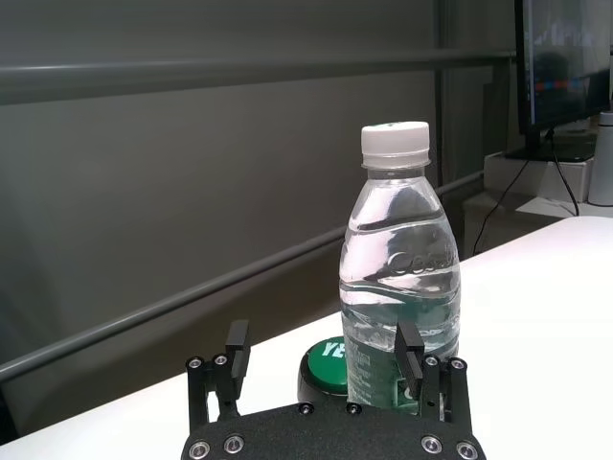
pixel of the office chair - Not in the image
measured depth of the bottle - 17.0cm
